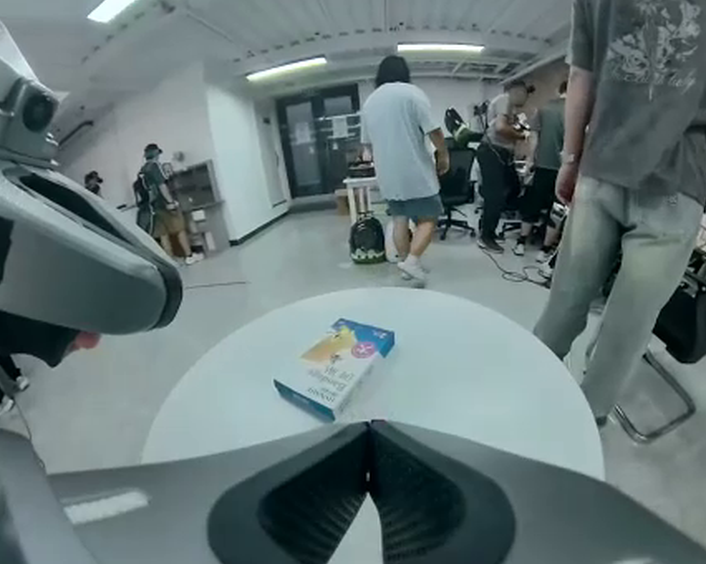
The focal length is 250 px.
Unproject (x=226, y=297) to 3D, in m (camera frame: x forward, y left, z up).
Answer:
(2.128, 1.128, -0.128)

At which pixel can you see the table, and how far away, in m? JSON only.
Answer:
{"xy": [476, 365], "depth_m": 0.267}

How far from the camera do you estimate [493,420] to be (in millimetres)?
199

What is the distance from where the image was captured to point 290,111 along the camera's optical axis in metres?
4.774

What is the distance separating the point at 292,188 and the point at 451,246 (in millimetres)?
4064

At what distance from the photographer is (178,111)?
9.837 ft

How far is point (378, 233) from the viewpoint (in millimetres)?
2305

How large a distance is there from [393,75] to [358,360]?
189.1 centimetres

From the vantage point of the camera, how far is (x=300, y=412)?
24.7 cm

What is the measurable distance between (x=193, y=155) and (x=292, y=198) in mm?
2452

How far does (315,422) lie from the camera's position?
23.2cm

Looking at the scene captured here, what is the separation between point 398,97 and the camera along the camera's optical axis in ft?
4.520

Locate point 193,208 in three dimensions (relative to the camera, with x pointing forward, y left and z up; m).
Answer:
(3.406, 2.382, 1.116)

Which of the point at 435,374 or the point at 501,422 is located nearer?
the point at 501,422

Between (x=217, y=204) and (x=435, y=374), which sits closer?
(x=435, y=374)

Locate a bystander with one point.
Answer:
[660,98]

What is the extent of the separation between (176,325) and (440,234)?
9.485 feet

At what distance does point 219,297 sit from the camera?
214.7cm

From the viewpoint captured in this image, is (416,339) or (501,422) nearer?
(501,422)
